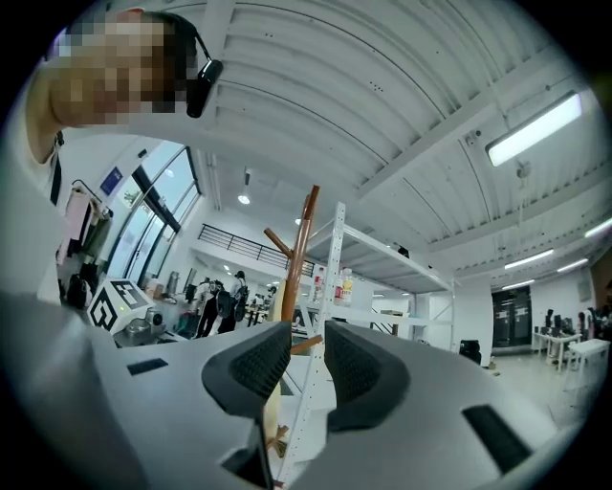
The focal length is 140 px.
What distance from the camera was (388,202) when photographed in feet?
5.832

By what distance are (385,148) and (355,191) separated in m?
0.627

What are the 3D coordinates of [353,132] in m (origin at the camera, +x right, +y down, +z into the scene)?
(0.446, -1.075, 1.101)

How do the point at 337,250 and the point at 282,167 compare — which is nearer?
the point at 337,250

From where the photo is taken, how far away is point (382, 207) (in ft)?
6.216

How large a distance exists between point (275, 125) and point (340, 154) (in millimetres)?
722

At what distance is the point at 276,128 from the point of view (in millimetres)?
1190

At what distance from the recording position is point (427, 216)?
177.9cm

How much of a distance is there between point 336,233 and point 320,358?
1.851 ft

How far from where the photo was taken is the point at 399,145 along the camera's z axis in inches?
42.48

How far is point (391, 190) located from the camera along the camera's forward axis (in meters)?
1.593

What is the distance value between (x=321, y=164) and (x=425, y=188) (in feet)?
4.235

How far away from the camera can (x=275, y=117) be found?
1.079m

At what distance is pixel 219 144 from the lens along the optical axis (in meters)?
1.204

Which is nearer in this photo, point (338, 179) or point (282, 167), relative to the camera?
point (282, 167)

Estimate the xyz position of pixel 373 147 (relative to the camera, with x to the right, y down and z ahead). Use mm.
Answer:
(672, -991, 1186)

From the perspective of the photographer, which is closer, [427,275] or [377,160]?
[427,275]
